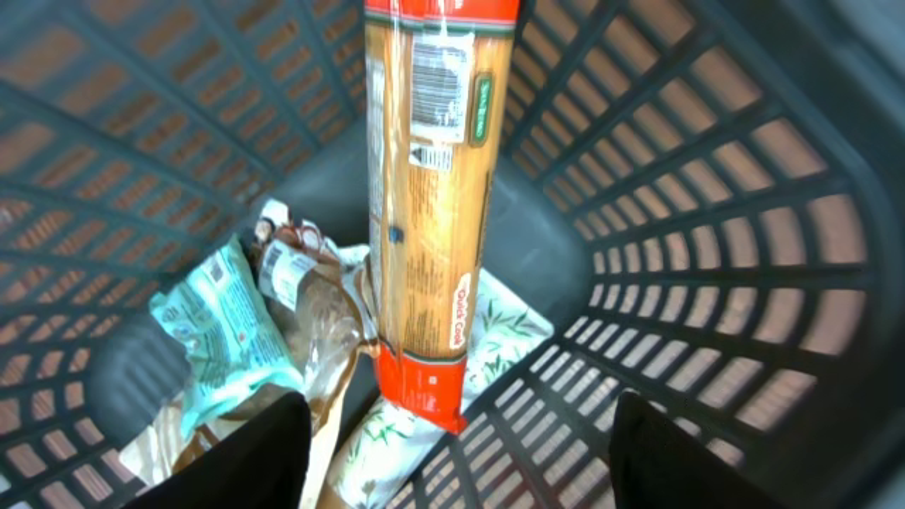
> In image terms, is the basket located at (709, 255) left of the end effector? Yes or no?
no
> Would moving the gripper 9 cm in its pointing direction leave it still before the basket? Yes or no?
yes
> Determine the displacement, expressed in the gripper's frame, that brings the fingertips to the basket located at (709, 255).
right 13.0 cm; down 3.0 cm; forward 13.9 cm
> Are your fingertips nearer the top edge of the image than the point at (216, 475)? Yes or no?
yes
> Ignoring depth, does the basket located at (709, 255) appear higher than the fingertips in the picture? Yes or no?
yes
